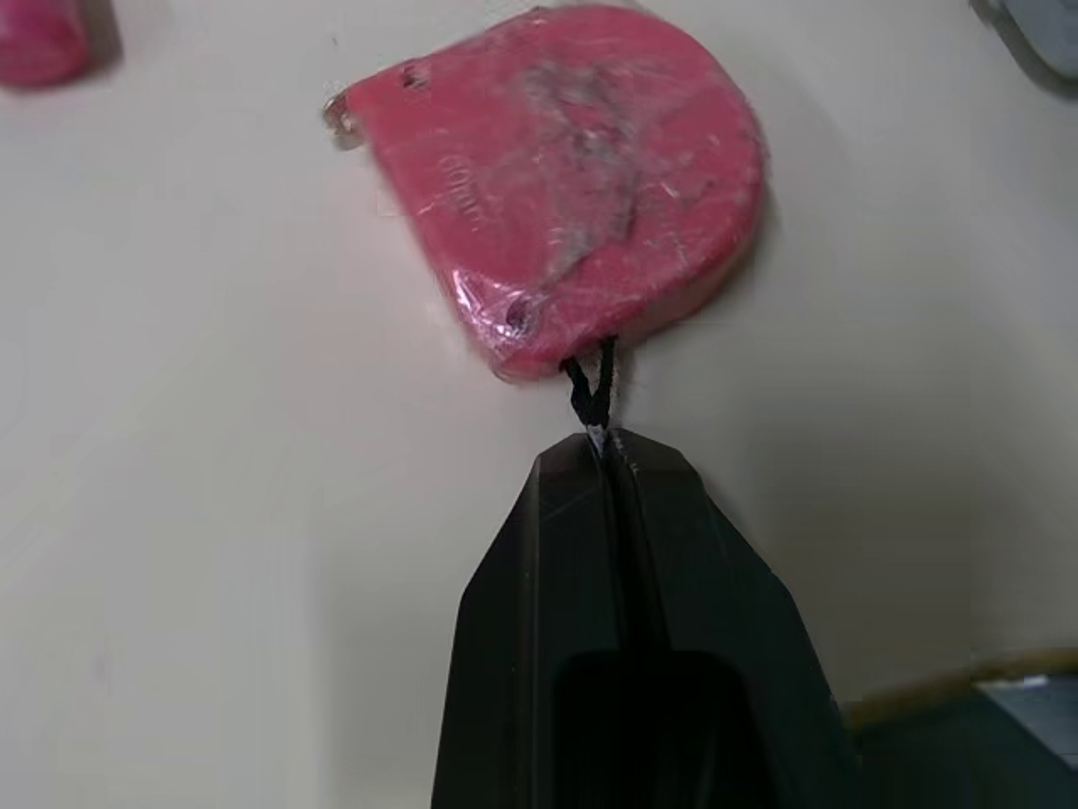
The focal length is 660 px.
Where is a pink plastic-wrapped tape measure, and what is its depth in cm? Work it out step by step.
Pixel: (566, 186)
Opposite edges: (427, 262), (720, 67)
Size in pixels = √((720 - 427)² + (262 - 67)²) = 352 px
True size ≈ 5.9 cm
Distance from the camera = focal length × true size / size in pixels = 660 × 5.9 / 352 = 11.1 cm
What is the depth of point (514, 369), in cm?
9.9
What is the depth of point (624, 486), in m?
0.087
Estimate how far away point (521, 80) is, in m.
0.108
